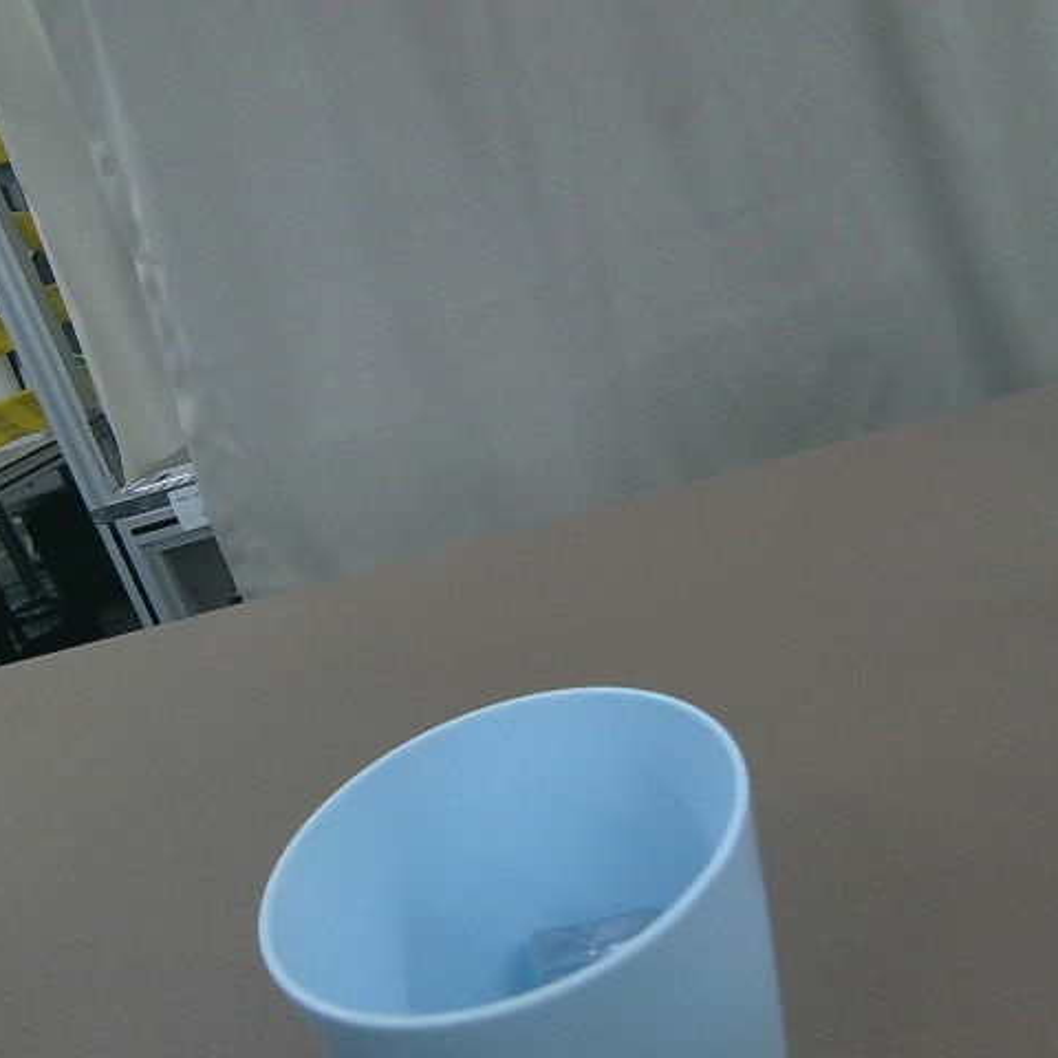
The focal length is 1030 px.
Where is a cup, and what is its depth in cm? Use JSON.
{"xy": [538, 884], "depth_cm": 19.8}
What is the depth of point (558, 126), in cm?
103.6
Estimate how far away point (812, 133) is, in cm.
101.6
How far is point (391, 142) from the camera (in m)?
1.058
